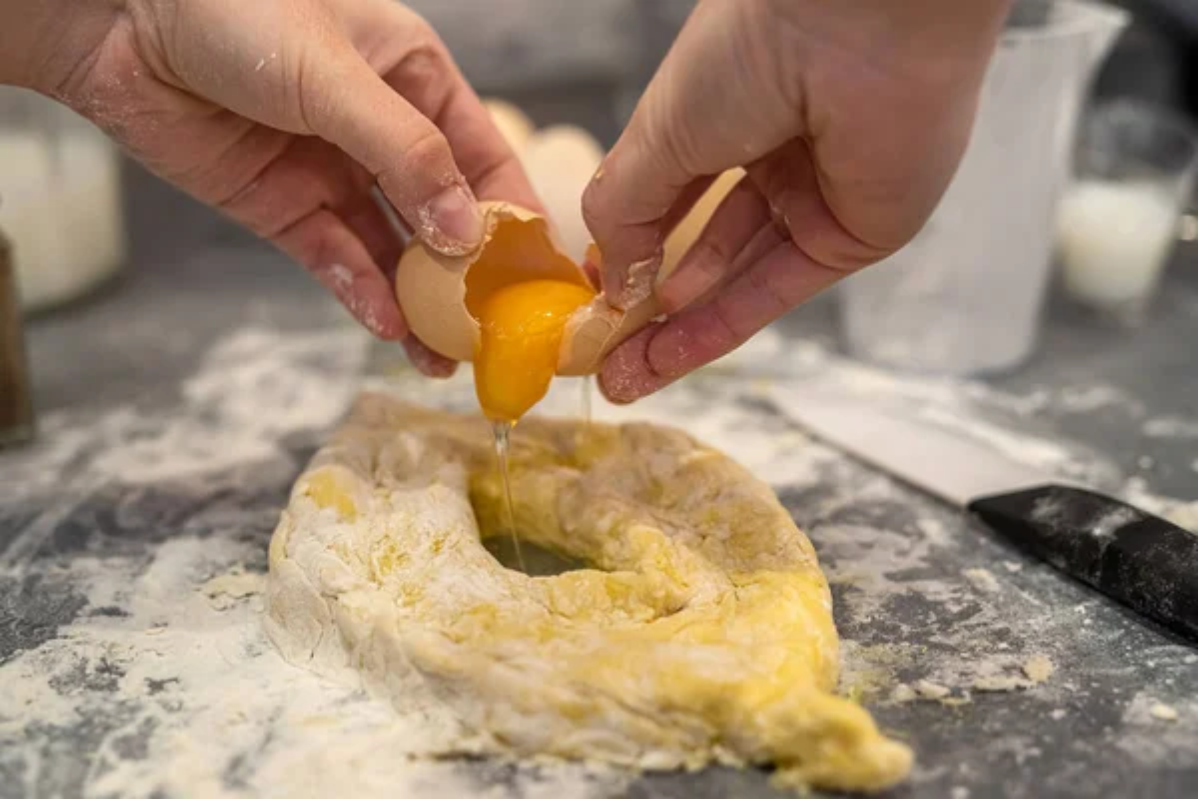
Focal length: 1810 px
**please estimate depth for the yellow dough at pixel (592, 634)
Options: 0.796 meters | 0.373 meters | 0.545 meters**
0.545 meters

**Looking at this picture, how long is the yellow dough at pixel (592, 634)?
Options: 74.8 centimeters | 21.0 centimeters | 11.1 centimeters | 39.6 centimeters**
21.0 centimeters

